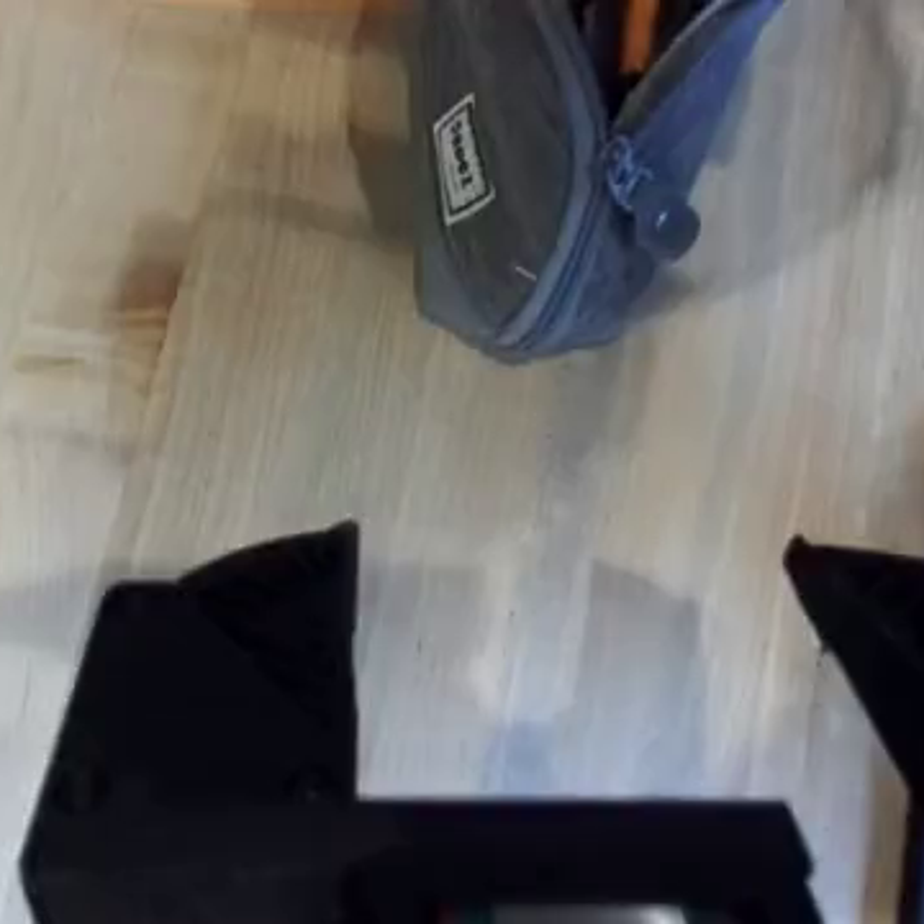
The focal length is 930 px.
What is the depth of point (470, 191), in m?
0.300
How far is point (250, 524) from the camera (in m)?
0.315
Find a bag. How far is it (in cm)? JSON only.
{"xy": [553, 214], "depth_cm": 27.1}
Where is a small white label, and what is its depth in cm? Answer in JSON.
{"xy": [465, 183], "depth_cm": 30.1}
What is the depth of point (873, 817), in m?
0.323
